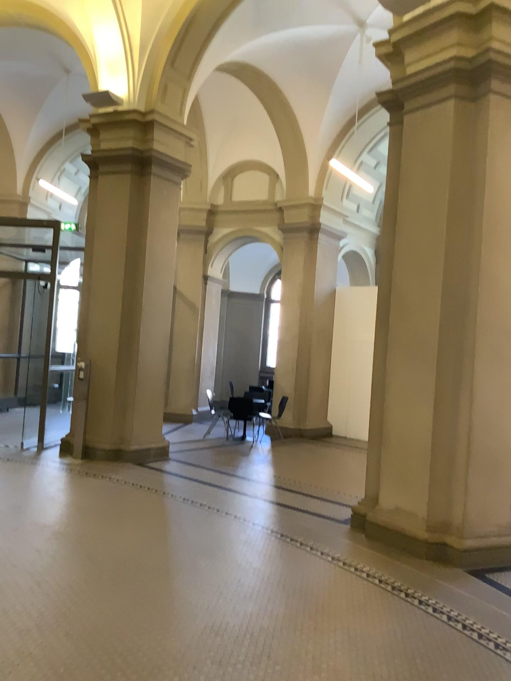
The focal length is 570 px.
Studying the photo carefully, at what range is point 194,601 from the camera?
3559mm

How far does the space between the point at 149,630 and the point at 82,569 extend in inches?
38.4

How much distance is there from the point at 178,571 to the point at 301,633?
1.08m

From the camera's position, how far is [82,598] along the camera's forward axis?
3.48m

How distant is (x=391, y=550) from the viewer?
4777 millimetres

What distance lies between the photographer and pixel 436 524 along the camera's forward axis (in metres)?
4.84

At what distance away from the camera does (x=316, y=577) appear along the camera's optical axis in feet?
13.5

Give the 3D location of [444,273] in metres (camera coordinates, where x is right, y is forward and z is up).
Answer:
(1.65, 4.92, 0.51)

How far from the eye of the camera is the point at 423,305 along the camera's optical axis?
500 centimetres

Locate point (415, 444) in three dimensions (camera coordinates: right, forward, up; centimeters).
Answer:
(140, 494, -97)

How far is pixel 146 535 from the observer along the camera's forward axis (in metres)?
4.68

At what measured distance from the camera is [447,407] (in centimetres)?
482

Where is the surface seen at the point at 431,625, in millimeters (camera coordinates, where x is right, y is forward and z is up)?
(1091, 3502, -1805)

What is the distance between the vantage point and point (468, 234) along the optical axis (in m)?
4.82
